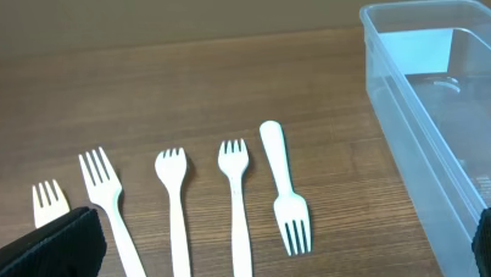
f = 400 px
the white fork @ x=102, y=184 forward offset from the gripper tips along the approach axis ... 209mm
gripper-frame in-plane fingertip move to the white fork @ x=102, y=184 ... left by 170mm, then down by 163mm
